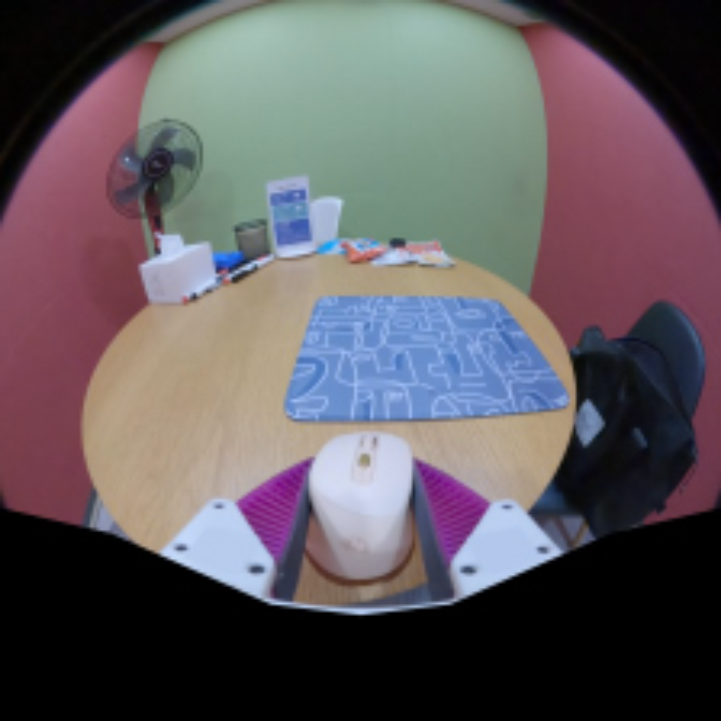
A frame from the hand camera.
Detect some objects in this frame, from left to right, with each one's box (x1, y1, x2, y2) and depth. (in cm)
1. white tissue box: [138, 241, 216, 303]; 44.8 cm
2. dark mesh pen holder: [235, 219, 270, 261]; 60.0 cm
3. white sign stand: [267, 177, 315, 258]; 57.0 cm
4. blue patterned mouse pad: [286, 296, 570, 422]; 31.3 cm
5. snack packet: [315, 238, 344, 254]; 69.7 cm
6. snack packet: [341, 238, 386, 264]; 59.5 cm
7. snack packet: [370, 248, 415, 267]; 61.0 cm
8. snack packet: [406, 241, 454, 267]; 63.1 cm

